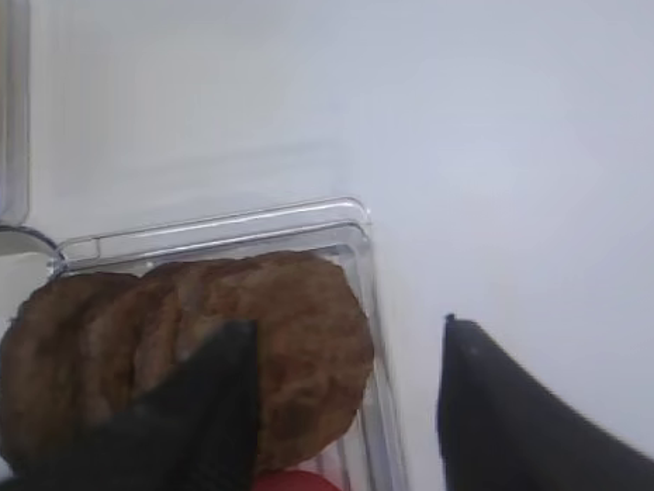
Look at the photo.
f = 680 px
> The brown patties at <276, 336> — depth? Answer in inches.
11.1in, roughly.
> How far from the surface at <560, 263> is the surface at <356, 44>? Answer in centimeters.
Somewhere around 14.5cm.
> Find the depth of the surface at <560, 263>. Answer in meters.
Estimated at 0.325m.
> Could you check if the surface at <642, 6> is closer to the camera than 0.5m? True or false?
True.
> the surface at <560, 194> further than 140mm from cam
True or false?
True.
